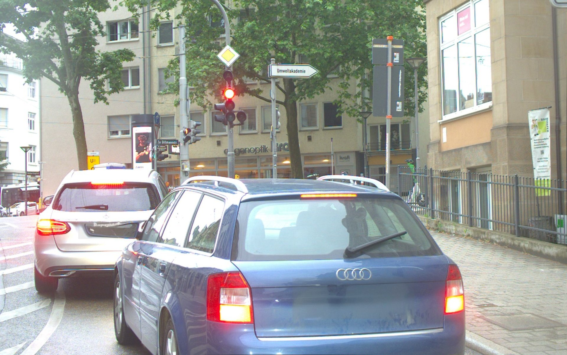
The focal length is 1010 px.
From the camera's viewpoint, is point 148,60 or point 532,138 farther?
point 148,60

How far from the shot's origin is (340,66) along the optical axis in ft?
156

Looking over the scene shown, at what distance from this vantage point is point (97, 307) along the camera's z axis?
11.1m

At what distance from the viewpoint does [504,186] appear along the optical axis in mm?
18313

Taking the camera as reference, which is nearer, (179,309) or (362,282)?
(362,282)

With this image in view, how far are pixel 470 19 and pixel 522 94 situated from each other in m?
2.83

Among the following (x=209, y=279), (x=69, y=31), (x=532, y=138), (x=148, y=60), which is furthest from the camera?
(x=148, y=60)

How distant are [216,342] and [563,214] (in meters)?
13.6

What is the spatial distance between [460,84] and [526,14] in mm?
3423

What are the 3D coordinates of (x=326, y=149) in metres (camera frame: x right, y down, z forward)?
(2.58, -1.38, 57.79)

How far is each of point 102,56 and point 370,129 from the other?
51.0 feet

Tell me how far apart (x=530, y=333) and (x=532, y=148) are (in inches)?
373

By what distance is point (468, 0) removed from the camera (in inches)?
788

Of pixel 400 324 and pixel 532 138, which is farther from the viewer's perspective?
pixel 532 138

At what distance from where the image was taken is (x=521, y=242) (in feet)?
52.0

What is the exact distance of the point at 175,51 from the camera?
62.8 meters

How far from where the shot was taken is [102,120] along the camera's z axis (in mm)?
64625

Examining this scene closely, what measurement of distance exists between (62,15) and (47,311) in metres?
44.7

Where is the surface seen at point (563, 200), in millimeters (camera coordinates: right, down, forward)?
(4983, 468, 17865)

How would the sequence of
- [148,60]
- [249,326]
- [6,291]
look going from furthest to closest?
[148,60] → [6,291] → [249,326]

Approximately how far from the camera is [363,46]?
1785 inches

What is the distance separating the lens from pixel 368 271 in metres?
5.44

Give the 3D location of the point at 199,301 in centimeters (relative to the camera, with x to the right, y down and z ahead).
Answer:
(-46, 71, 562)
